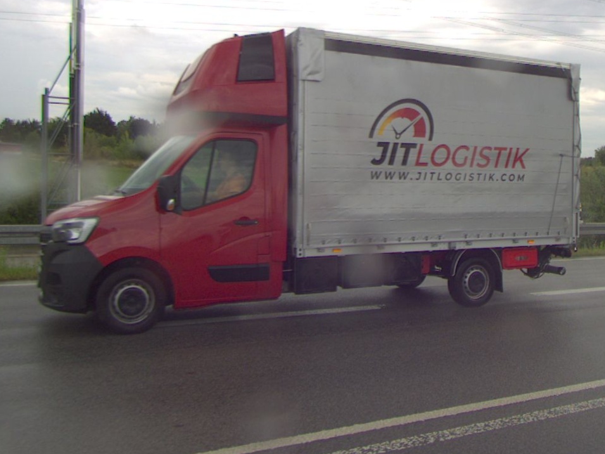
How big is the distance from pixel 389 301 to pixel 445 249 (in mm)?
1009

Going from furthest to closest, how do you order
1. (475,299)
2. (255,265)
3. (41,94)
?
(41,94) > (475,299) > (255,265)

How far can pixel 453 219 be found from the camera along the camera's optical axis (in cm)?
776

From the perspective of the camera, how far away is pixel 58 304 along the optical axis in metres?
8.26

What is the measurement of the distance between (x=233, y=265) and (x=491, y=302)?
3.40 metres

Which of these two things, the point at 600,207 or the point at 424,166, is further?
the point at 600,207

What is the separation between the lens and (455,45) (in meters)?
7.69

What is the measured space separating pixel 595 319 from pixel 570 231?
1869 millimetres

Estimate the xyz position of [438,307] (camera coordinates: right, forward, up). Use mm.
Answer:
(1709, 7734, -964)

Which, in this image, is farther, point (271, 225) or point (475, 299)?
point (475, 299)

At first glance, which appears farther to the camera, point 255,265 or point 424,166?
point 424,166

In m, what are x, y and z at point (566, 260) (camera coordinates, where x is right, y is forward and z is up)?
(3.85, 8.75, -0.48)

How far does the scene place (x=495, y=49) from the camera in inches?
304

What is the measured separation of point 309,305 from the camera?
308 inches

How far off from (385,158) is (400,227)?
0.84 metres

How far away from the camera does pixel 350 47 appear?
24.3 feet

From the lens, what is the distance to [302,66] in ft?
28.8

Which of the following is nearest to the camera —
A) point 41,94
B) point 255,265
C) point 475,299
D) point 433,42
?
point 255,265

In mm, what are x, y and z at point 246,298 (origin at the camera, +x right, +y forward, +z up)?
(-599, 7127, -755)

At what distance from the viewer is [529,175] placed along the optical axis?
8207mm

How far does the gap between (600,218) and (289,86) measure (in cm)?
487

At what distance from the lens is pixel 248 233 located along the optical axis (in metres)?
7.02

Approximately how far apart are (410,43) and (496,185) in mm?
2153
